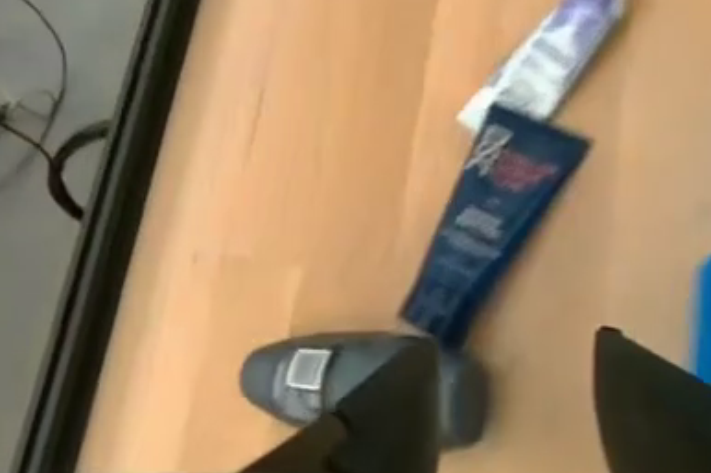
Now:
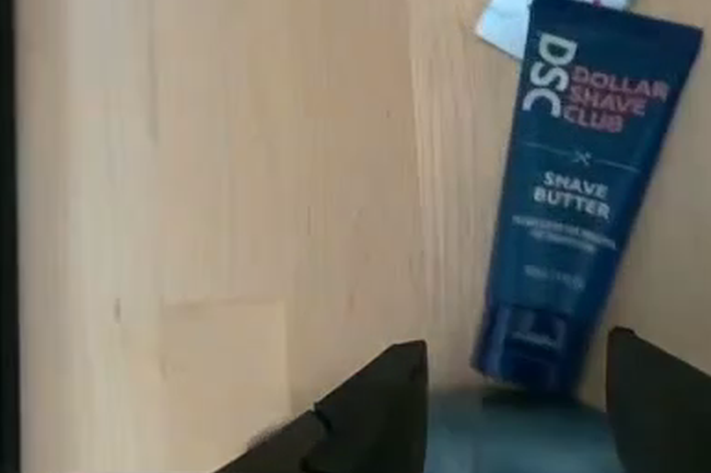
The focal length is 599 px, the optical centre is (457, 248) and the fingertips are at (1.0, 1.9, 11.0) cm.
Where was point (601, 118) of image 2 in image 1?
[511, 181]
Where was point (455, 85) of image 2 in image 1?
[438, 148]
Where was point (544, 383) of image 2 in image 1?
[440, 332]
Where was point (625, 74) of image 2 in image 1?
[534, 158]
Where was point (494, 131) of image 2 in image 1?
[455, 180]
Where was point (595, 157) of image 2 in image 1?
[502, 203]
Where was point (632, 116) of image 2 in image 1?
[531, 183]
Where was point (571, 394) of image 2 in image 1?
[458, 343]
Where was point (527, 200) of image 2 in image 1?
[454, 221]
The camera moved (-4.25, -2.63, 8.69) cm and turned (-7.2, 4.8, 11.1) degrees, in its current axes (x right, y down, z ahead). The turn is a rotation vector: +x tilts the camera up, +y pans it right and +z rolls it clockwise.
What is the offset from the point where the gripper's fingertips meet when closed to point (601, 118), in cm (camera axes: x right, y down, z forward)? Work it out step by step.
Match in image 1: (511, 181)
Lens distortion: small
Without the rotation = (511, 181) rotated by (7.2, -4.8, -11.1) degrees = (440, 100)
Disparity in x = 440 − 601 = -161 px
Pixels from centre = 440 − 457 = -17 px
Depth = (focal length × move right − pixels from centre × move ahead) ÷ disparity = (599 × (-4.25) − (-17) × 8.69) ÷ (-161) = (-2545.75 − (-147.73)) ÷ (-161) = -2398.02 ÷ (-161) = 14.9 cm
Right of the camera = (x − centre x) × depth ÷ focal length = (601 − 457) × 14.9 ÷ 599 = 3.6 cm
Down from the camera = (y − centre y) × depth ÷ focal length = (118 − 248) × 14.9 ÷ 599 = -3.2 cm
From the fingertips = (right, down, depth) − fingertips = (3.6, -3.2, 14.9) − (1.0, 1.9, 11.0) = (2.6, -5.1, 3.9) cm
Between the fingers? no
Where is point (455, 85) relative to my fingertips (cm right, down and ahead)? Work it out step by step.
Match in image 1: (438, 148)
Lens distortion: small
Without the rotation = (438, 148) rotated by (7.2, -4.8, -11.1) degrees = (359, 79)
Disparity in x = 359 − 455 = -96 px
Pixels from centre = 359 − 457 = -98 px
Depth = (focal length × move right − pixels from centre × move ahead) ÷ disparity = (599 × (-4.25) − (-98) × 8.69) ÷ (-96) = (-2545.75 − (-851.62)) ÷ (-96) = -1694.13 ÷ (-96) = 17.6 cm
Right of the camera = (x − centre x) × depth ÷ focal length = (455 − 457) × 17.6 ÷ 599 = -0.1 cm
Down from the camera = (y − centre y) × depth ÷ focal length = (85 − 248) × 17.6 ÷ 599 = -4.8 cm
From the fingertips = (right, down, depth) − fingertips = (-0.1, -4.8, 17.6) − (1.0, 1.9, 11.0) = (-1.1, -6.7, 6.6) cm
Between the fingers? no
